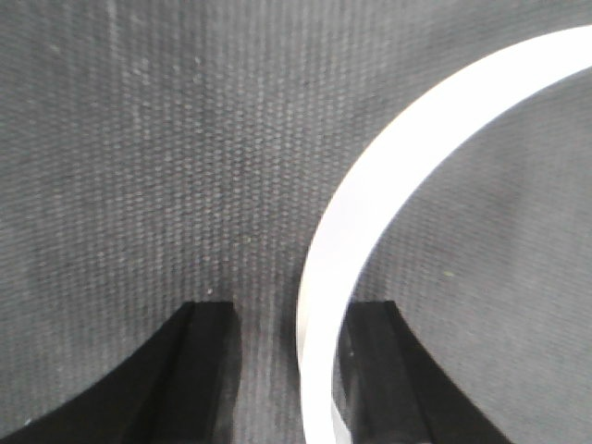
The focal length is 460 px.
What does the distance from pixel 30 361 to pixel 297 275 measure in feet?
0.247

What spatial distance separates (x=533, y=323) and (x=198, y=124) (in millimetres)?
108

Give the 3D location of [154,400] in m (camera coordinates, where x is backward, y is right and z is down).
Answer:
(-0.073, -0.021, 0.032)

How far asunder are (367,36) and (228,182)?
0.157ft

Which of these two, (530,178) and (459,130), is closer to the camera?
(459,130)

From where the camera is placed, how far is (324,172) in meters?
0.115

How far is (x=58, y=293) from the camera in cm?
11.9

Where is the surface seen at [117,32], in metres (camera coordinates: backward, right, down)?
(-0.103, -0.038, -0.038)

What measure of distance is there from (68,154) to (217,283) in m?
0.048

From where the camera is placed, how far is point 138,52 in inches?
4.09

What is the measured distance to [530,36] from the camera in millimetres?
109

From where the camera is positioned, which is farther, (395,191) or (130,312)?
(130,312)

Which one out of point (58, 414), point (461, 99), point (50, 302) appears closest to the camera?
point (58, 414)

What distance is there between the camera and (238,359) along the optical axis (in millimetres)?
102

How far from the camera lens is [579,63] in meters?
0.099

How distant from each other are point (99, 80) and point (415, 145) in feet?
0.239

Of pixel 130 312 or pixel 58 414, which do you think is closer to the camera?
pixel 58 414

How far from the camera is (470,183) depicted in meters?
0.119

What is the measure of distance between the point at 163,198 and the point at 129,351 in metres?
0.044

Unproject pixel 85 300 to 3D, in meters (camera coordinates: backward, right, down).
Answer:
(-0.120, -0.052, 0.026)

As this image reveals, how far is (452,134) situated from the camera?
0.099 m

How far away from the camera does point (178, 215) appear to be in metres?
0.115

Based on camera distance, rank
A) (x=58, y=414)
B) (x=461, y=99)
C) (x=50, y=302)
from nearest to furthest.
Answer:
(x=58, y=414) < (x=461, y=99) < (x=50, y=302)
